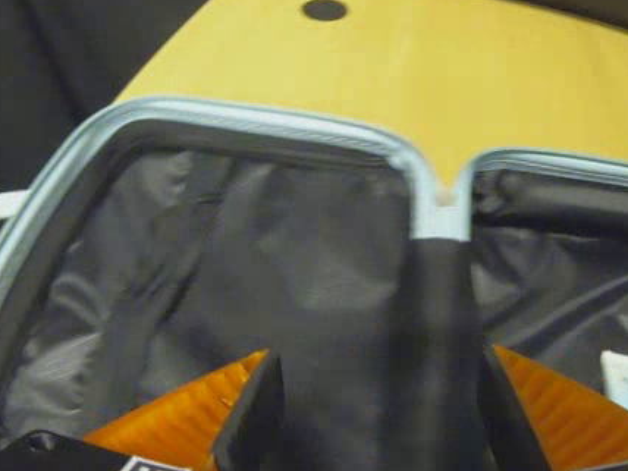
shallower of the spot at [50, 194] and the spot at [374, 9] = spot at [50, 194]
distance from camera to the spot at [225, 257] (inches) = 11
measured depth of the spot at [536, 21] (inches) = 20
